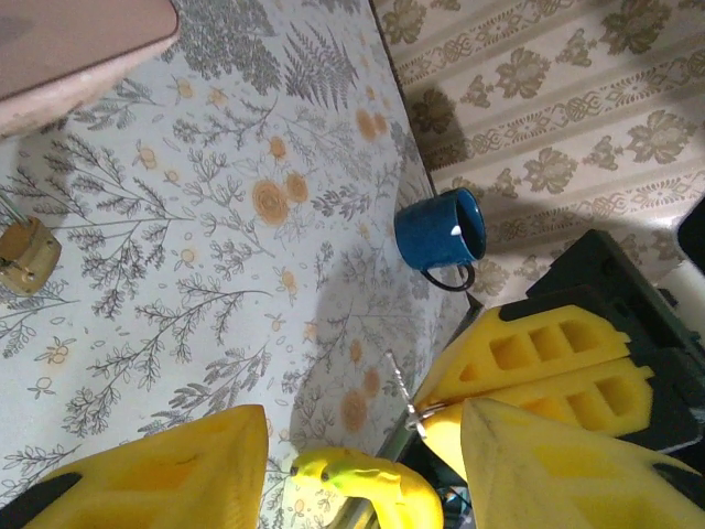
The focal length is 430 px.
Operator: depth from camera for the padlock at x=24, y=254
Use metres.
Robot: 0.189
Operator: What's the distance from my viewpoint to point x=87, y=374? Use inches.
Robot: 8.8
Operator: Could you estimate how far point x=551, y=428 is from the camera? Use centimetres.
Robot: 7.5
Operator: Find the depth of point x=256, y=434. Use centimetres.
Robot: 8.6
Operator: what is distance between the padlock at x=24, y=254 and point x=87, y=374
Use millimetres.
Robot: 71
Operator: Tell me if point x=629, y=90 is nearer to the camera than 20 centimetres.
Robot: No
